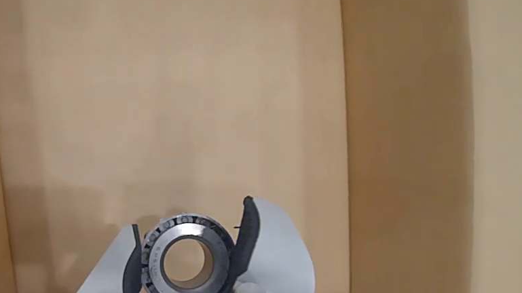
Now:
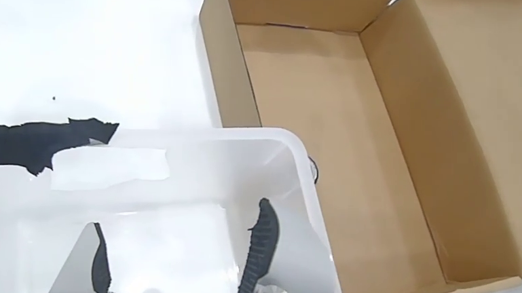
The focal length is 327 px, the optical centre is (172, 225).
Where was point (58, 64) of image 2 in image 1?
out of view
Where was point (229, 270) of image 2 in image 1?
out of view
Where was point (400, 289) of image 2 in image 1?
out of view
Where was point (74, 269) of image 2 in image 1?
moved
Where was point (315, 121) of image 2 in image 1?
[197, 130]
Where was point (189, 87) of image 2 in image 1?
out of view
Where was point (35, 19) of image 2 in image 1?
out of view
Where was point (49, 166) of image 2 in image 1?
out of view
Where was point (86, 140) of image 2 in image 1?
out of view
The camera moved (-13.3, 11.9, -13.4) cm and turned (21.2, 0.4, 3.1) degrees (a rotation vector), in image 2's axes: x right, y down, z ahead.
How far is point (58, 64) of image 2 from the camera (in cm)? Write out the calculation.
In image 1: out of view, so can't triangulate
Depth by eye ≈ 28.8 cm
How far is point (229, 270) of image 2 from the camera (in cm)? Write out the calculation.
In image 1: out of view, so can't triangulate
Depth by eye ≈ 26.3 cm
